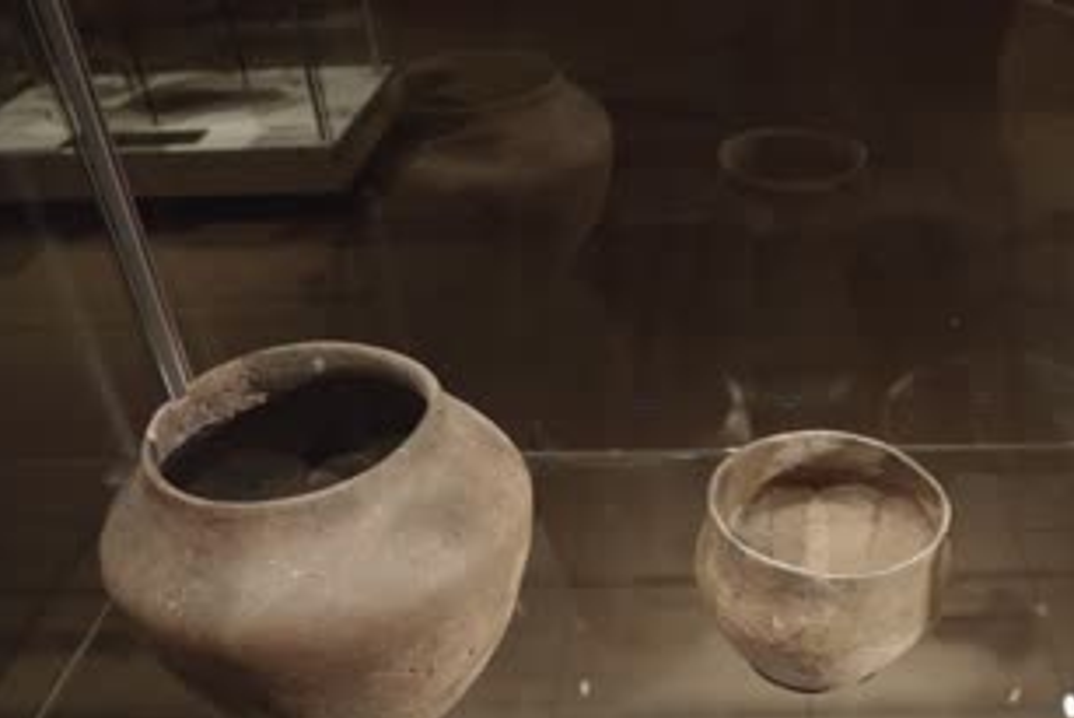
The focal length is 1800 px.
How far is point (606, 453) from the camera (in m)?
1.288
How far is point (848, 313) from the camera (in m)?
1.279
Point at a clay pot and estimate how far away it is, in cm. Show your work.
Pixel: (323, 541)
Opposite edges: (120, 495), (516, 590)
Apparent size = sqrt((516 - 120)**2 + (590 - 495)**2) = 407 px
Physical size ~ 19.0 cm
Depth = focal length * physical size / apparent size = 1800 * 19.0 / 407 = 84.0 cm
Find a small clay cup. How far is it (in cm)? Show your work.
Pixel: (823, 555)
Opposite edges: (802, 691), (844, 436)
Apparent size = sqrt((844 - 802)**2 + (691 - 436)**2) = 258 px
Physical size ~ 15.1 cm
Depth = focal length * physical size / apparent size = 1800 * 15.1 / 258 = 105.3 cm
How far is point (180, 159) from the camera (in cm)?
109.7
